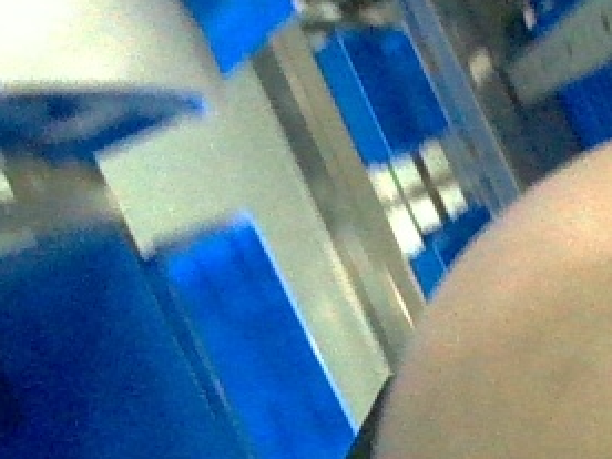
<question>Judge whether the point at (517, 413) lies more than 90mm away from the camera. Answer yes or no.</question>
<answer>no</answer>
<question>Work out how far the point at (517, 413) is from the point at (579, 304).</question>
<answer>1.0cm</answer>
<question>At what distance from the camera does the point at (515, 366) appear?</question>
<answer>6.9cm</answer>
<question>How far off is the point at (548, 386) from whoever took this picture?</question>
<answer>6.6cm</answer>
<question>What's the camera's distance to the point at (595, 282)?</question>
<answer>6.9cm</answer>
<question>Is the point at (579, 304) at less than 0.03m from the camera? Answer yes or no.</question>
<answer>no</answer>
